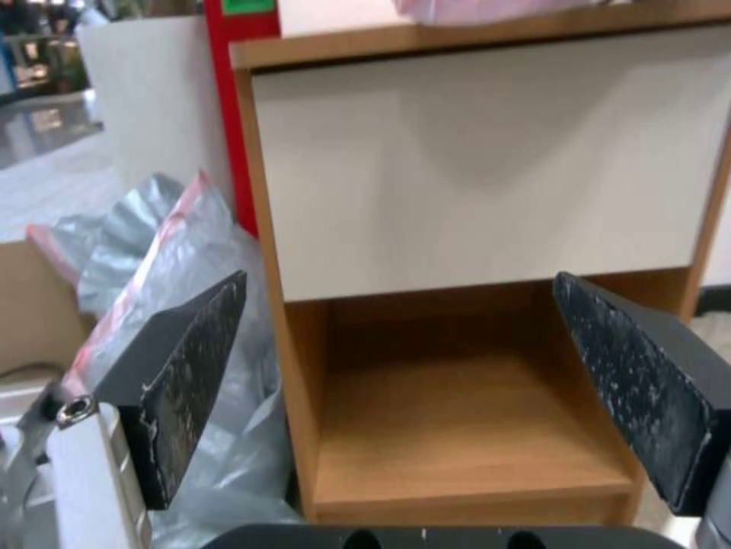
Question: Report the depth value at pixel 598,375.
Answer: 103 mm

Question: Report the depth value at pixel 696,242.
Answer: 315 mm

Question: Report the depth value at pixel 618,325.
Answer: 94 mm

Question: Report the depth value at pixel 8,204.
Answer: 1804 mm

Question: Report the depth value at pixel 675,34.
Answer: 255 mm

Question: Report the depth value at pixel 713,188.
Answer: 295 mm

